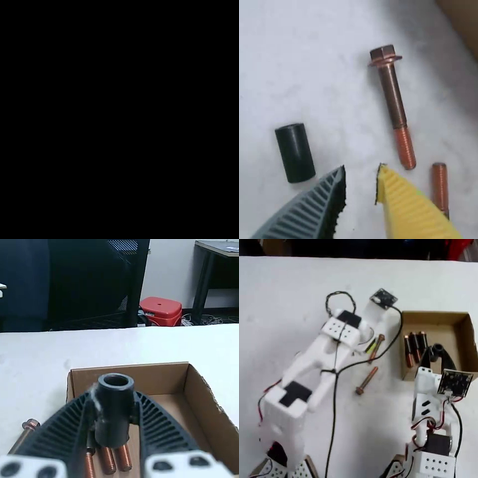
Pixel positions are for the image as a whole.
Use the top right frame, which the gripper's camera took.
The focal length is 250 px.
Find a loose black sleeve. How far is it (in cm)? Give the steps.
Position in the image: (295, 152)
Edges: (288, 125), (302, 181)
Apparent span = √((302 - 288)² + (181 - 125)²) = 58 px
Actual span ≈ 3.6 cm
Depth = focal length × actual span / apparent span = 250 × 3.6 / 58 = 15.5 cm
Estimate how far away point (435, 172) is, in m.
0.160
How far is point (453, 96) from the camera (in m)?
0.159
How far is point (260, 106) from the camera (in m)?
0.167
